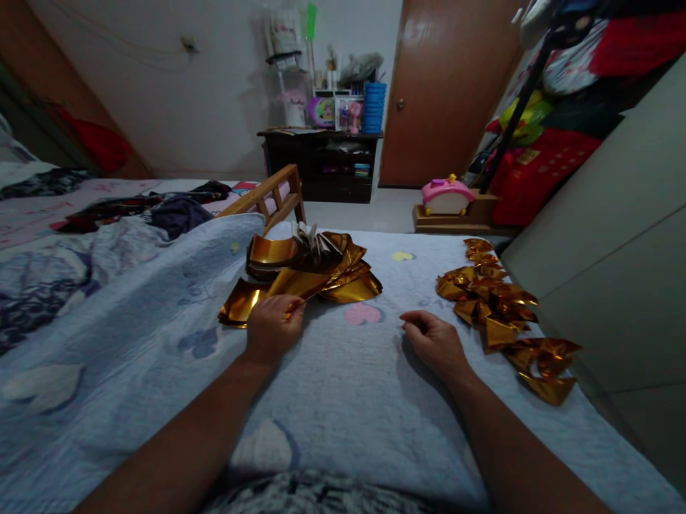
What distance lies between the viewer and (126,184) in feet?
4.187

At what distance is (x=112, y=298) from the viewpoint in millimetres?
350

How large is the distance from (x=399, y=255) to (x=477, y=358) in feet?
1.052

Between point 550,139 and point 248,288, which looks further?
point 550,139

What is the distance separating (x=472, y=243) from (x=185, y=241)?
718 mm

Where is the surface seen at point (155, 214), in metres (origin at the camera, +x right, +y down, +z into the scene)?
(-0.488, -0.148, 0.582)

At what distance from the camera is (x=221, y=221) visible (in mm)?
579

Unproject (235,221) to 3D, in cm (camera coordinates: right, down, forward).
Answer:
(-30.0, -13.3, 62.0)

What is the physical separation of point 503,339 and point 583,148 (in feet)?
3.379

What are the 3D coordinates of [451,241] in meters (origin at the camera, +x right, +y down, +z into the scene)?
(0.307, -0.058, 0.621)

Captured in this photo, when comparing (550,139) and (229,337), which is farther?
(550,139)

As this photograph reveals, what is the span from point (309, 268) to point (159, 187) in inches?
46.68

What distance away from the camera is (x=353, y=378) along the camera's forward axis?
33.3 cm

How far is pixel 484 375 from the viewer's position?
0.336 metres

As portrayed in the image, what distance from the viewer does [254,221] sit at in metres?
0.703

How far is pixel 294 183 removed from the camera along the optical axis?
1.144 m

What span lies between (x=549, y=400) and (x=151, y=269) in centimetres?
68.4

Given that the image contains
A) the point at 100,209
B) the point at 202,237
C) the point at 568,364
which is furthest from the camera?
the point at 100,209

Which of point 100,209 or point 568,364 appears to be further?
point 100,209

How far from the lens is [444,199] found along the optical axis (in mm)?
1103

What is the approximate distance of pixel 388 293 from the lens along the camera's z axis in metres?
0.474

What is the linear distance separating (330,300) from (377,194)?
229.2cm

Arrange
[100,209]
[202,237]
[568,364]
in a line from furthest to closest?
1. [100,209]
2. [202,237]
3. [568,364]
